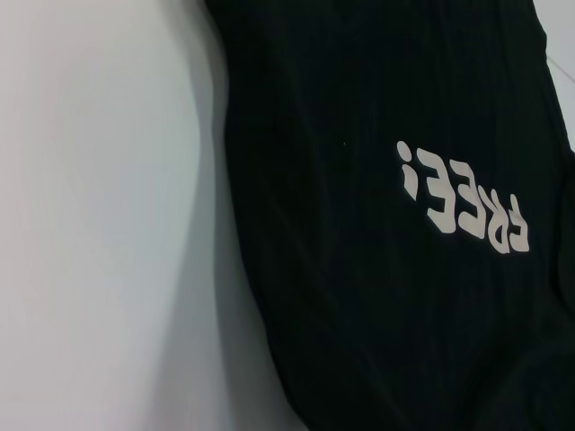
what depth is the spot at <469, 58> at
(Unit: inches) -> 16.8 inches
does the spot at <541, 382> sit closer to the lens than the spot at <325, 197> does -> nope
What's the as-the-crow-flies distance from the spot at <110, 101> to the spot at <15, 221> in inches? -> 2.2 inches
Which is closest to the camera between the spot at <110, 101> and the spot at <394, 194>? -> the spot at <110, 101>
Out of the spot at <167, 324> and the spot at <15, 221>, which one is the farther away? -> the spot at <167, 324>
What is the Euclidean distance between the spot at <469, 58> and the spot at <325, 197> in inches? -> 10.2 inches
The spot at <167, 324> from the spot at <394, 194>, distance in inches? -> 6.2 inches
